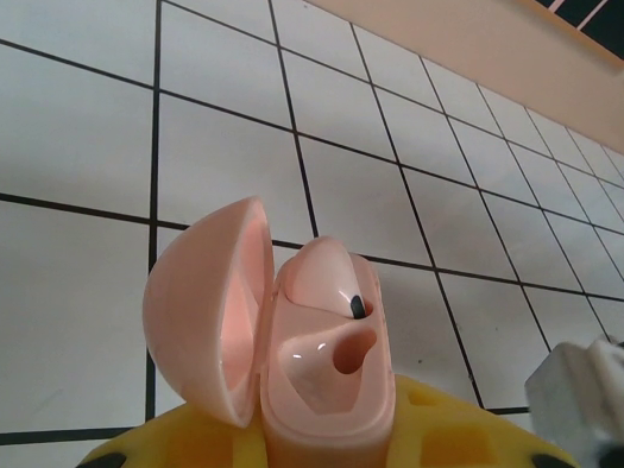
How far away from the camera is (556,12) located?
20.89 inches

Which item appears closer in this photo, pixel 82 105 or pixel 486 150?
pixel 82 105

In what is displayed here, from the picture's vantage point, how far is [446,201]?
15.71 inches

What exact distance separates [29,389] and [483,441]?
168mm

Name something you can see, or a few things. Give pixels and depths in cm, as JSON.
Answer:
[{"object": "seated earbud", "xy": [333, 290], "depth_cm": 8.3}]

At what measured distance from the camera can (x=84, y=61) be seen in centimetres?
27.2

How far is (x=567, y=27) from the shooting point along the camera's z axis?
1.806ft

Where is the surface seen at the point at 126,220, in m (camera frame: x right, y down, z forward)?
(-0.091, -0.007, 0.230)

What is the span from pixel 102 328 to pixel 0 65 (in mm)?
153

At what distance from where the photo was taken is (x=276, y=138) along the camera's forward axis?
32.6 cm

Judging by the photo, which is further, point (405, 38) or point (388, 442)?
point (405, 38)

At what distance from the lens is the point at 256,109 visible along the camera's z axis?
33.1cm

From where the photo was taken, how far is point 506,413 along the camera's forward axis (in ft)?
0.969

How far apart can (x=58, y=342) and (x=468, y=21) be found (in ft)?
1.697

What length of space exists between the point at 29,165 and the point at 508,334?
0.321 m

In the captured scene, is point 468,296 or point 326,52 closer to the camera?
point 468,296

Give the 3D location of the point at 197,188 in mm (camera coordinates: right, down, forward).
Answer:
(-64, -26, 265)

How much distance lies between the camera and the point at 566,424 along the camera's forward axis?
0.144m
